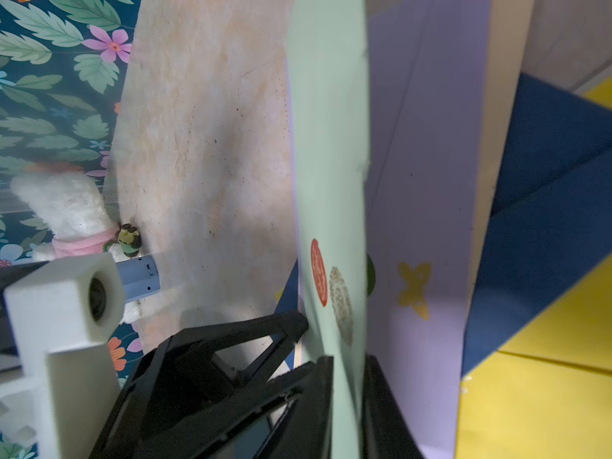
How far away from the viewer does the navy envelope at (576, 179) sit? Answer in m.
roughly 0.072 meters
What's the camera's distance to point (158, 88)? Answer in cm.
roughly 32.9 centimeters
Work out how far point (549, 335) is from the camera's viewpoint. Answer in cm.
roughly 8.4 centimeters
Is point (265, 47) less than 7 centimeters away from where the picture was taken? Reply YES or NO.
NO
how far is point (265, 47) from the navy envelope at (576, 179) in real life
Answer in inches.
roughly 7.2 inches
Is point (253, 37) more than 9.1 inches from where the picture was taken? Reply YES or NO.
NO
